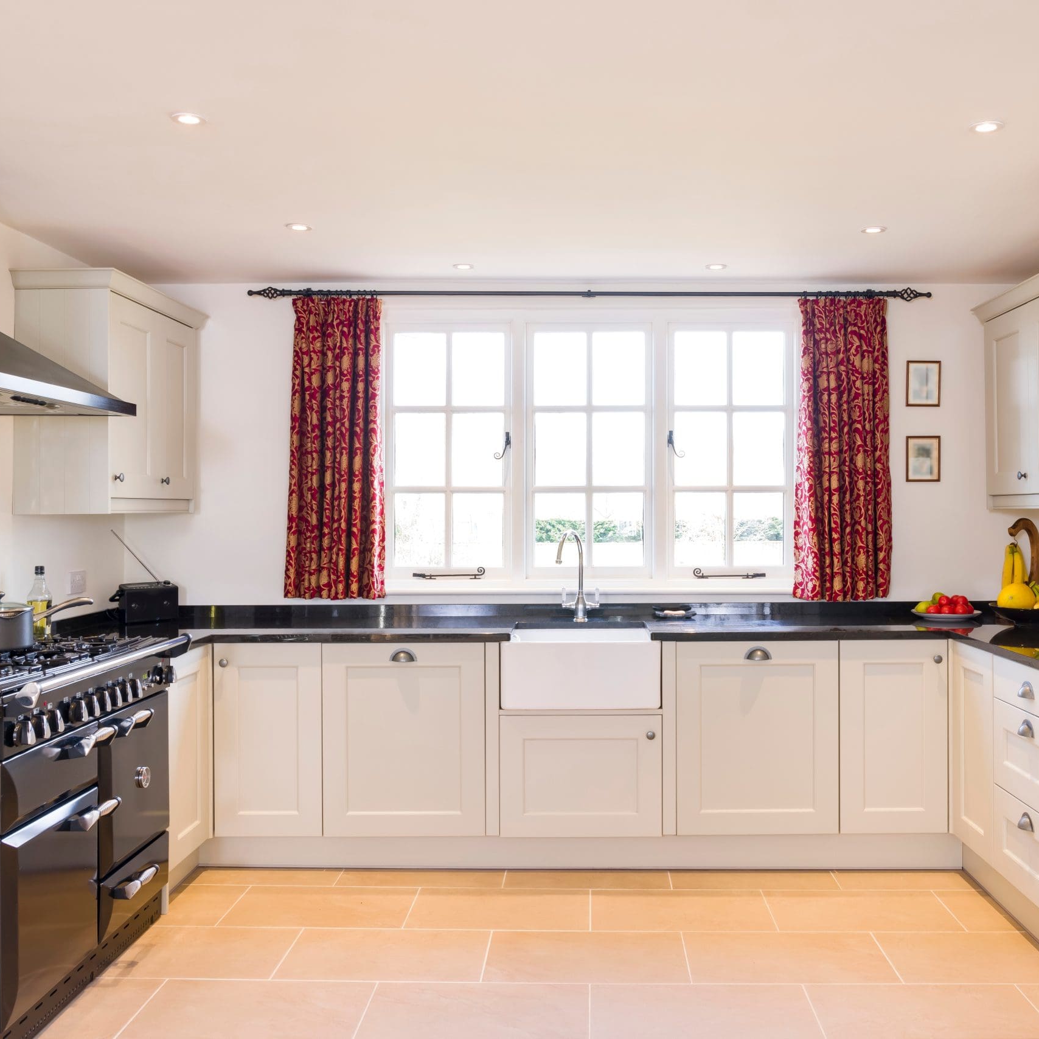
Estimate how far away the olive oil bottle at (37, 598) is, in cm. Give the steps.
Edges: (34, 569), (48, 631)
Real size ~ 22.3 cm
Apparent size = sqrt((48 - 34)**2 + (631 - 569)**2) = 64 px
Focal length ~ 860 px
Distance = focal length * real size / apparent size = 860 * 22.3 / 64 = 299.7 cm
